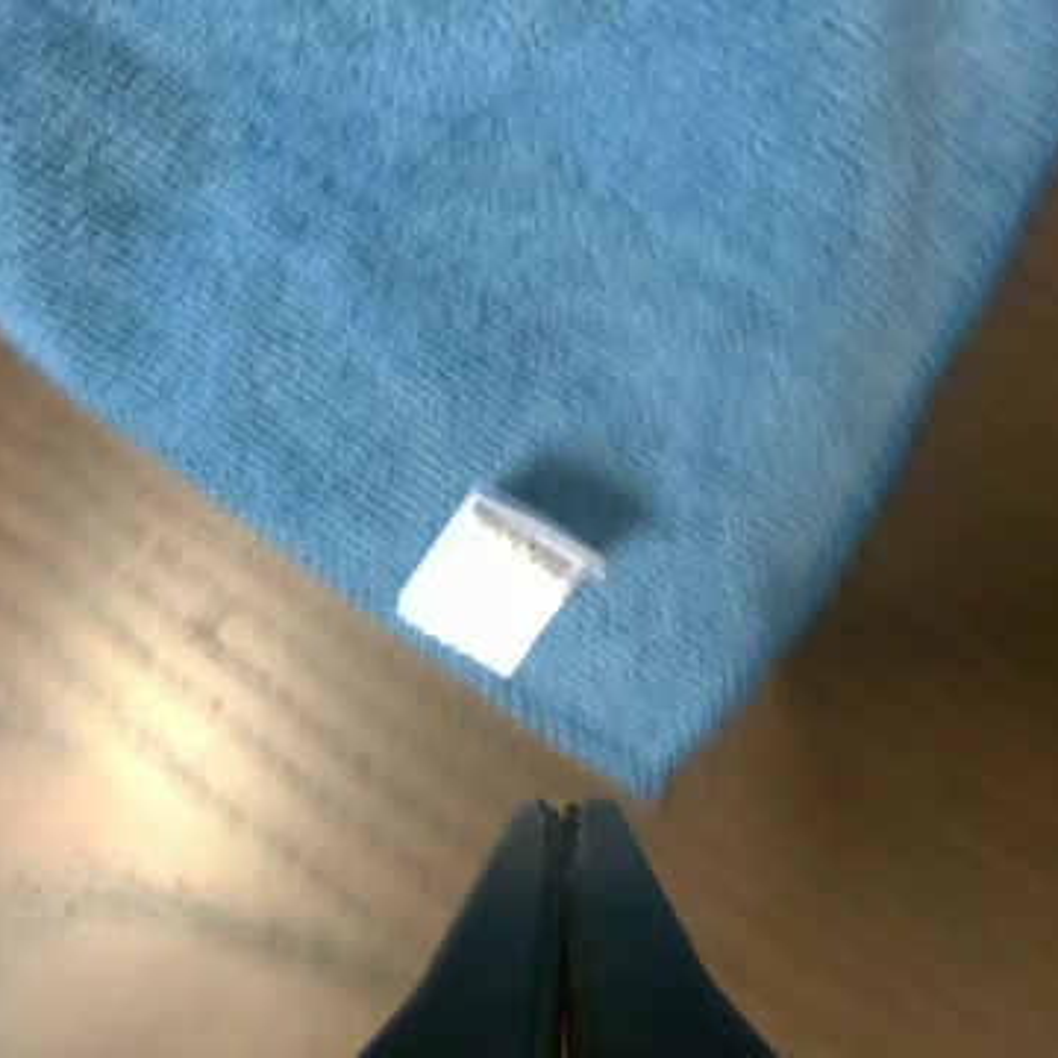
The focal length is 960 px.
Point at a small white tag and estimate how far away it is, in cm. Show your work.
Location: (504, 568)
Edges: (457, 650), (540, 522)
Size in the image = √((540 - 457)² + (650 - 522)²) = 153 px
Physical size ≈ 2.4 cm
Depth = focal length · physical size / size in the image = 960 · 2.4 / 153 = 15.1 cm
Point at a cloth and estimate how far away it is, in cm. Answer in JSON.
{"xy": [562, 251], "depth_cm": 15.0}
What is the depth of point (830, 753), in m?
0.151
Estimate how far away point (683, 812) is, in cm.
15.4
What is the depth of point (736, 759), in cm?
15.2
